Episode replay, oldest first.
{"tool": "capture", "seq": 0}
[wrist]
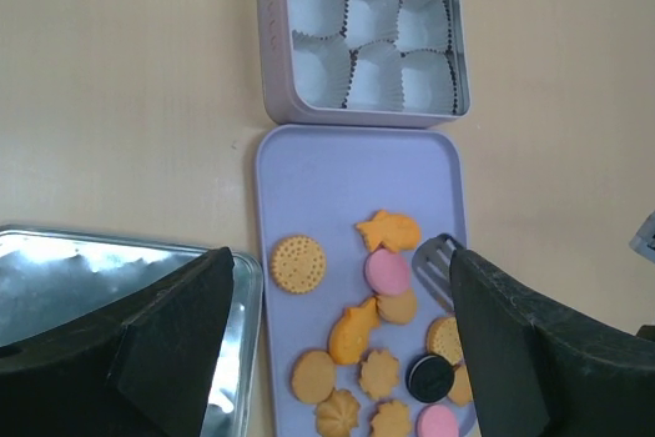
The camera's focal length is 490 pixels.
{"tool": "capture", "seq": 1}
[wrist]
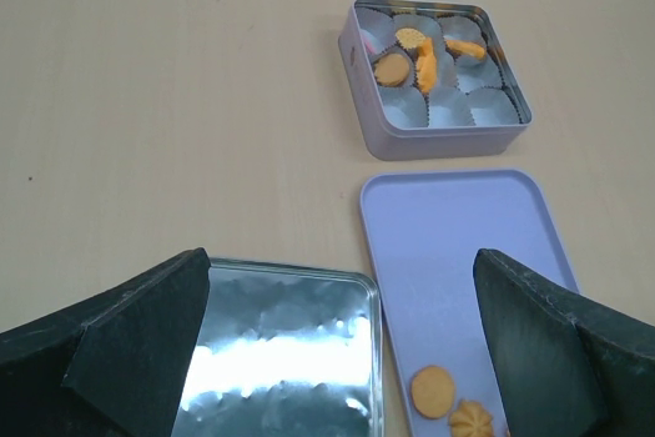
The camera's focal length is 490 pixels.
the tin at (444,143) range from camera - 51.7 centimetres
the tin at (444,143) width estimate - 19.4 centimetres
